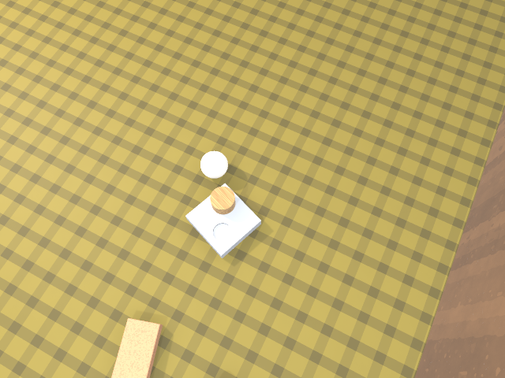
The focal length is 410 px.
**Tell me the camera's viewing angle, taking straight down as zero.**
22 degrees

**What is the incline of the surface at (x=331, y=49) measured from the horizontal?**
0 degrees

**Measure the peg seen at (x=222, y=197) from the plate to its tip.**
23 mm

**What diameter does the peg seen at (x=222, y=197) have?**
36 mm

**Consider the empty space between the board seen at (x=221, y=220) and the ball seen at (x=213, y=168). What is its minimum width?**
13 mm

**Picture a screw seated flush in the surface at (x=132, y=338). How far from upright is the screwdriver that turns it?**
0 degrees

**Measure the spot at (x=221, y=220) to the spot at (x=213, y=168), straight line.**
79 mm

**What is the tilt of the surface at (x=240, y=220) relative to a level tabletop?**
0 degrees

